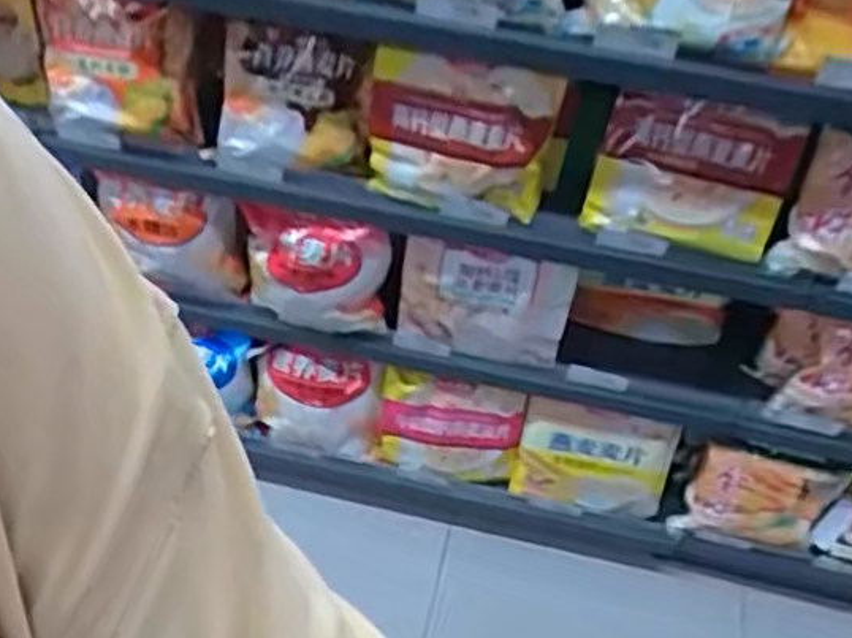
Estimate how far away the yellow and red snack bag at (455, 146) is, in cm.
137.2
